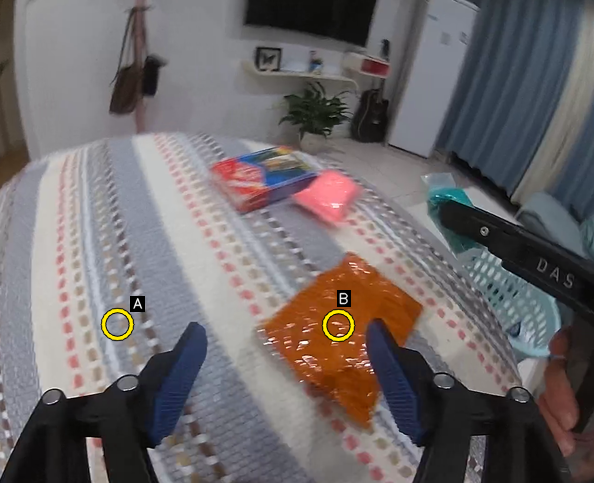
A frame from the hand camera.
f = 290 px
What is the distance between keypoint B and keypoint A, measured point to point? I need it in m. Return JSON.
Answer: {"result_m": 0.138}
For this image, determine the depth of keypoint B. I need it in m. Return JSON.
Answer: {"result_m": 0.170}
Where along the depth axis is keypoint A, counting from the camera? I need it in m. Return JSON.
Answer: {"result_m": 0.147}
